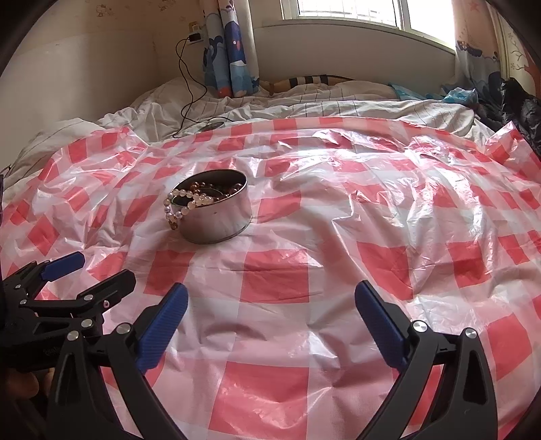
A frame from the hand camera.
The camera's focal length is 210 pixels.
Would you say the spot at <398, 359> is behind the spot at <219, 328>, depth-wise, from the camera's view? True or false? False.
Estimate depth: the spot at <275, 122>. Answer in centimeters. 47.6 cm.
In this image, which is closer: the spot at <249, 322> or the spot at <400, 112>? Going with the spot at <249, 322>.
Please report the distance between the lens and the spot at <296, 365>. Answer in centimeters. It's 11.7 cm away.
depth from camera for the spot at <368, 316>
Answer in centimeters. 8.5 cm.
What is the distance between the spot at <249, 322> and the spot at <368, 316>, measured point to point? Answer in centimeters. It comes to 9.7 cm.
